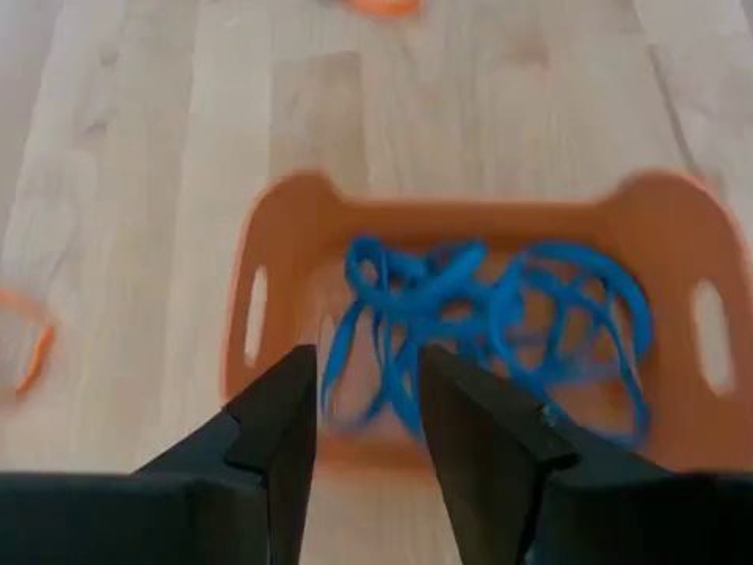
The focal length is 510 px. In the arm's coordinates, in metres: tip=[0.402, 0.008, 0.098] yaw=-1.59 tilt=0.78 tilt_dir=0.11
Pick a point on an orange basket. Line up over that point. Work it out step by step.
Orange basket: at (659, 225)
Spot straight below the gripper: (379, 436)
Gap right in the picture ≈ 0.099 m
Gap up in the picture ≈ 0.062 m
Picture right, in the arm's axes = (cos(yaw), sin(yaw)) = (cos(-1.59), sin(-1.59)) = (-0.019, -1.000)
Picture up, in the arm's axes = (-sin(yaw), cos(yaw)) = (1.000, -0.019)
Move = gap right × picture right + gap up × picture up = 0.099 × (-0.019, -1.000) + 0.062 × (1.000, -0.019) = (0.060, -0.100) m
New position = tip + move = (0.402, 0.008) + (0.060, -0.100) = (0.462, -0.092) m
Distance to move = √(0.060² + (-0.100)²) = 0.117 m
Lined up already (within 0.02 m)? 0.117 ≥ 0.02, so no
